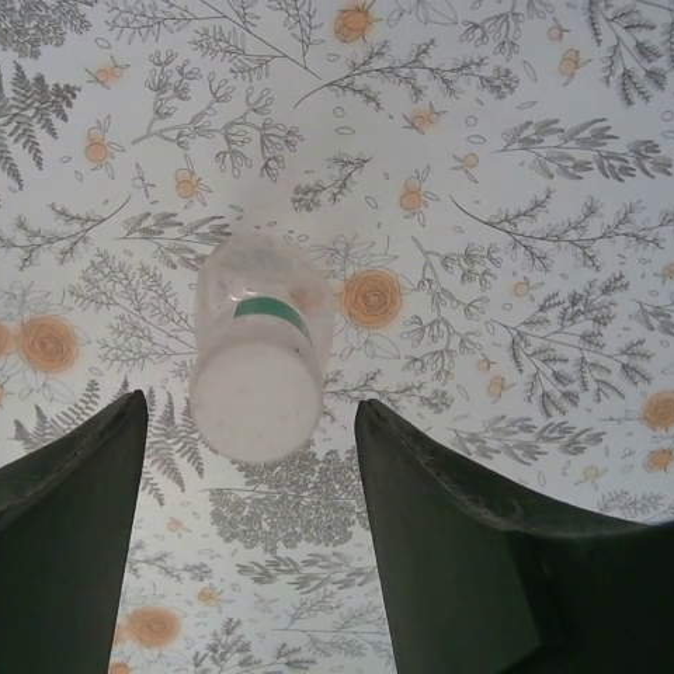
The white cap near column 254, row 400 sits 0.8 cm from the gripper's fingertips.
